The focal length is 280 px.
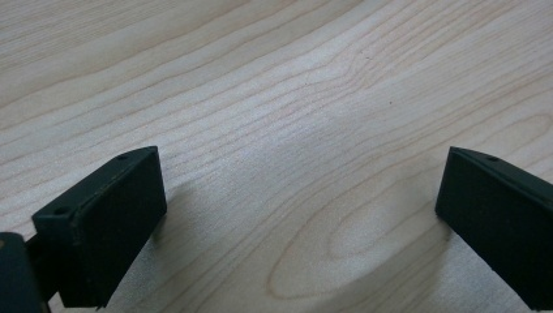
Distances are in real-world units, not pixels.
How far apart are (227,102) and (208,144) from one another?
26mm

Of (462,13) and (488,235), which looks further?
(462,13)

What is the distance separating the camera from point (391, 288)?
12.2 centimetres

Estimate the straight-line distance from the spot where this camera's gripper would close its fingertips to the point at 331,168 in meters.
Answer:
0.032

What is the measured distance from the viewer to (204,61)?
0.527 feet

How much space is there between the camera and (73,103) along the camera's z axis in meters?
0.148

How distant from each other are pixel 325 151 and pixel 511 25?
0.495 feet

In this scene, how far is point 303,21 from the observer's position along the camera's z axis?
0.174 metres

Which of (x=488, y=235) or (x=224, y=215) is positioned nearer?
(x=488, y=235)

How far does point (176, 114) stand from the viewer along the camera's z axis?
5.84 inches

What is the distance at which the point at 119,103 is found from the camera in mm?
149

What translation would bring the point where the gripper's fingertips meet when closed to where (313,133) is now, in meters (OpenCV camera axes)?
(0.009, -0.019, 0.032)

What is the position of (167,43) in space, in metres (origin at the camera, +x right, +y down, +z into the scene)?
(-0.064, -0.066, 0.165)

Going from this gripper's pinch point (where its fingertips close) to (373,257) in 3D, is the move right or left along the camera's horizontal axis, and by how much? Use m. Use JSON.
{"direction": "right", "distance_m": 0.034}

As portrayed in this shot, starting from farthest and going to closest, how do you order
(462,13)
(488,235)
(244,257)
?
(462,13) > (244,257) > (488,235)

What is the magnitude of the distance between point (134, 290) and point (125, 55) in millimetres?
125

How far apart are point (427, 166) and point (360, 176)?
0.035 metres

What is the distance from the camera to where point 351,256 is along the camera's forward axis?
12.6 cm

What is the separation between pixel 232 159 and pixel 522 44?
0.187m

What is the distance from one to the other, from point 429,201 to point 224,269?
10.0 cm

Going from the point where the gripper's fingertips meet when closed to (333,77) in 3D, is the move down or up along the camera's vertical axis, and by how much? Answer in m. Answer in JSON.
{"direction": "up", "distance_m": 0.052}

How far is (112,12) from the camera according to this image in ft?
0.568

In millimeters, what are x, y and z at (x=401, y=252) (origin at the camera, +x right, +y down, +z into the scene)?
(56, 43, 127)

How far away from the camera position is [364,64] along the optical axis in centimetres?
16.3

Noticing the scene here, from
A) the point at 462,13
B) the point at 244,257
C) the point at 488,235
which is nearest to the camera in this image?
the point at 488,235

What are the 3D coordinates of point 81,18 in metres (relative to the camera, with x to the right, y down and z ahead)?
(-0.119, -0.084, 0.171)

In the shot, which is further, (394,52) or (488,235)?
(394,52)
